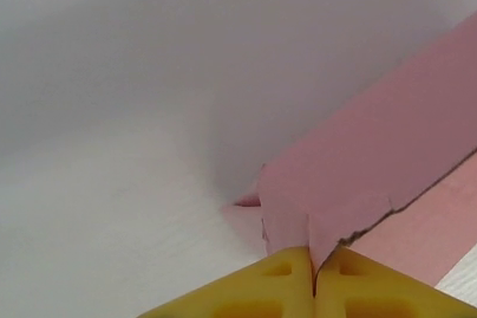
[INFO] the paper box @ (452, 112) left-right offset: right 0.03 meters
